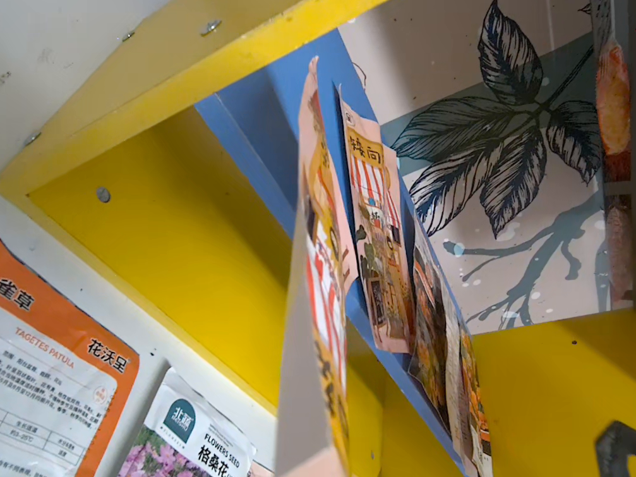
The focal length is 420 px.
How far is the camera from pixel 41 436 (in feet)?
0.702

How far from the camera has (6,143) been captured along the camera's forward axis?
0.248 meters

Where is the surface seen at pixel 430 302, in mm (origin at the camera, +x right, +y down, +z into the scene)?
(106, 57, 389)

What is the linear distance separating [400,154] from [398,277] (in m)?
0.324

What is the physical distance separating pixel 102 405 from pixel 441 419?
244 millimetres

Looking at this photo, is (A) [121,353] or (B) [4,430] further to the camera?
(A) [121,353]

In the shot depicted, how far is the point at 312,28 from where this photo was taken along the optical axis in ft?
0.514

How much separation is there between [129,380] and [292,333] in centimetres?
21.4

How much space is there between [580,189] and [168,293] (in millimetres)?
579

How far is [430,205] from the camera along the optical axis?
0.662m

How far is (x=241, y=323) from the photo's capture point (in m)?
0.367

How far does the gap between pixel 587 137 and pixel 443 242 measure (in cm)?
24.7

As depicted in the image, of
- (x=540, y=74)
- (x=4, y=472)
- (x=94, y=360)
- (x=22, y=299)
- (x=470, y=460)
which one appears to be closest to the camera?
(x=4, y=472)

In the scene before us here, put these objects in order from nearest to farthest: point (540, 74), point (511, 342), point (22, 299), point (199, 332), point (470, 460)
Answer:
point (22, 299) → point (199, 332) → point (470, 460) → point (540, 74) → point (511, 342)

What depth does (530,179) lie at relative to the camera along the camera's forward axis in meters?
0.608

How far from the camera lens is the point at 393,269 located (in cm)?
31.5

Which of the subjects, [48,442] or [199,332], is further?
[199,332]

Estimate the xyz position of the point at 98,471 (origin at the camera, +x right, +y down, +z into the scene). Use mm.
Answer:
(-121, 122, 233)

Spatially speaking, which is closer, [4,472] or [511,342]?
[4,472]

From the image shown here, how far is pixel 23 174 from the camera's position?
225 millimetres

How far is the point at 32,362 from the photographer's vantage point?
0.730 ft

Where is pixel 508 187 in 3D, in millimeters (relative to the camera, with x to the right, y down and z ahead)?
(282, -68, 622)

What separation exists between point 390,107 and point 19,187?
43.8 centimetres
